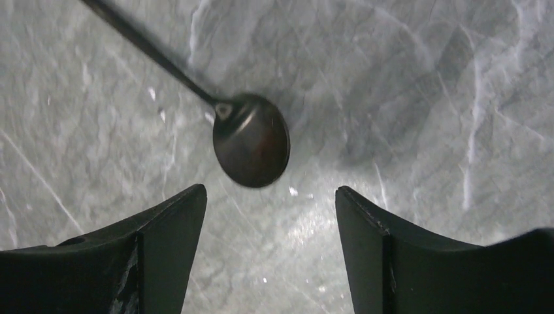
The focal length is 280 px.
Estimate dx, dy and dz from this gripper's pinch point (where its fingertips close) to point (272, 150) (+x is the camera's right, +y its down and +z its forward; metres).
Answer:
(0.001, -0.022, 0.003)

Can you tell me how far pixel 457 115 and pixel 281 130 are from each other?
0.09 m

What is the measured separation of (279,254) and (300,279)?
2.6 cm

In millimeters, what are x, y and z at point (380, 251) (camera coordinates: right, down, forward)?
(29, 28, 83)

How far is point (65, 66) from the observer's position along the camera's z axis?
176 millimetres

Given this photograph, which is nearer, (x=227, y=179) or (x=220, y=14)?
(x=220, y=14)

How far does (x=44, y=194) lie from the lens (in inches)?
8.78

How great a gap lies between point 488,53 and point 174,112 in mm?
169

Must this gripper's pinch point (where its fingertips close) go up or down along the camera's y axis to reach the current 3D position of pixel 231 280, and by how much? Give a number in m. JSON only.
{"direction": "down", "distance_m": 0.077}

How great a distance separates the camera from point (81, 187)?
21.2 cm

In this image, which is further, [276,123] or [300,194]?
[300,194]

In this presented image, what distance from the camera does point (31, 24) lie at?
0.17m

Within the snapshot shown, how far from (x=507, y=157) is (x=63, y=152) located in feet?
0.92

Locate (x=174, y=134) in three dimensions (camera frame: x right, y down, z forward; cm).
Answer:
(-6.8, -1.3, 17.9)

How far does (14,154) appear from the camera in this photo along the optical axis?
0.21 meters

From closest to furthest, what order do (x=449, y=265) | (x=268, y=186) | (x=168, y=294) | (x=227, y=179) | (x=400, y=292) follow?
(x=449, y=265)
(x=400, y=292)
(x=168, y=294)
(x=268, y=186)
(x=227, y=179)

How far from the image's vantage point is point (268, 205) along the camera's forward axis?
7.28 inches

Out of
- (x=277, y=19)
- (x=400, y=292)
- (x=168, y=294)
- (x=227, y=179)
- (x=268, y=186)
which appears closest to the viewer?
(x=400, y=292)

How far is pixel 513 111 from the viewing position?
13.7 cm

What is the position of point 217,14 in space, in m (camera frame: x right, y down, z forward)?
(-0.034, -0.074, 0.147)

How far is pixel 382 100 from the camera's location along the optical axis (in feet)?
0.48

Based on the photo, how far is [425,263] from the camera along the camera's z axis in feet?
0.19

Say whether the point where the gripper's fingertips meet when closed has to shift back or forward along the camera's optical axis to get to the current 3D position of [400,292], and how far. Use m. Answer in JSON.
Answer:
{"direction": "back", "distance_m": 0.079}

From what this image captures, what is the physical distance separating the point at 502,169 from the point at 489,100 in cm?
3.9

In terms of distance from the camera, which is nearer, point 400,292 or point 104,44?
point 400,292

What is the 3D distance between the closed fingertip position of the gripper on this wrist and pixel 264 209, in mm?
41

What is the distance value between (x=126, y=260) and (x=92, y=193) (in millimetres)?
172
